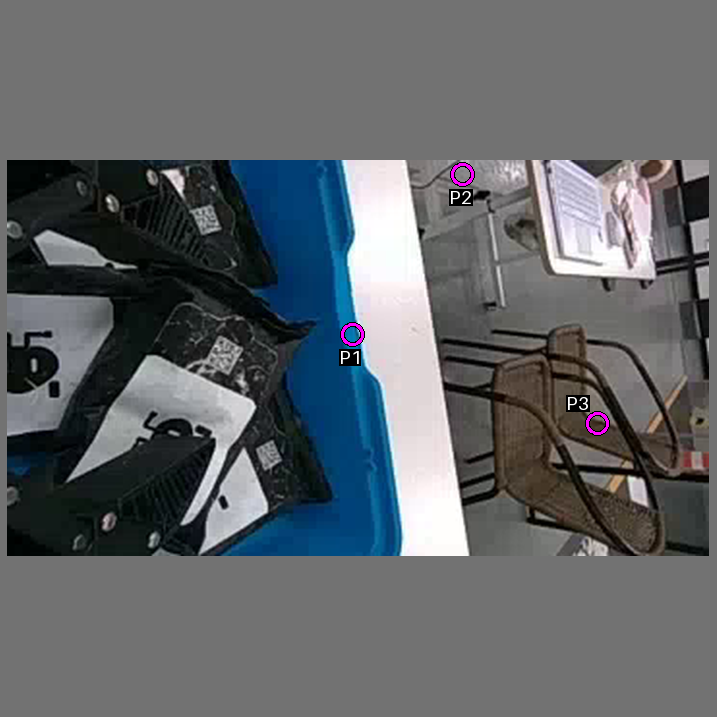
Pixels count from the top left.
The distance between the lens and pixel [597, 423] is 163.2 cm.
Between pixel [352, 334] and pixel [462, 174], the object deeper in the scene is pixel [462, 174].
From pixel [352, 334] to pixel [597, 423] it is 168.5 cm.
